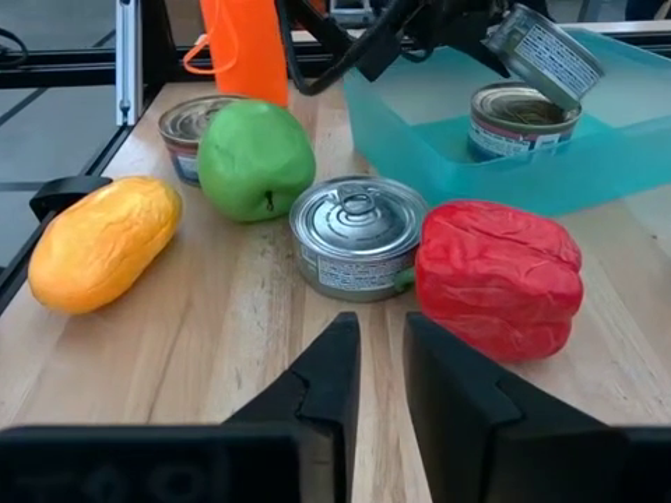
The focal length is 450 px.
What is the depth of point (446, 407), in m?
0.073
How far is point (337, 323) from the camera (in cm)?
9.7
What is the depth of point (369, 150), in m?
0.376
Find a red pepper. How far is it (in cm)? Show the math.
Position in the image: (499, 273)
Endpoints: (415, 259), (579, 306)
Size in pixels = sqrt((579 - 415)**2 + (306 - 259)**2) = 171 px
True size ~ 7.4 cm
Depth = focal length * true size / size in pixels = 450 * 7.4 / 171 = 19.5 cm
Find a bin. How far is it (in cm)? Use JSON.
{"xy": [642, 140], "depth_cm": 30.4}
